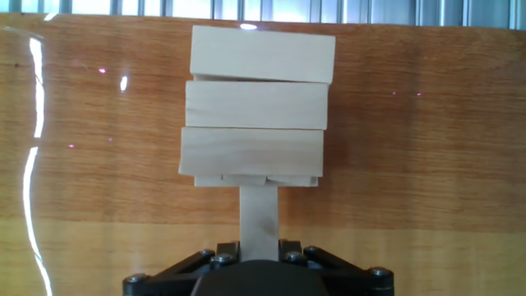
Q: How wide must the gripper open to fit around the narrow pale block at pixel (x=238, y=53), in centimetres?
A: 2.5 cm
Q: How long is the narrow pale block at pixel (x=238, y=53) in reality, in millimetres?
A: 75 mm
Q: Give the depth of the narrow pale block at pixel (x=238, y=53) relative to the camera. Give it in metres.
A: 0.195 m
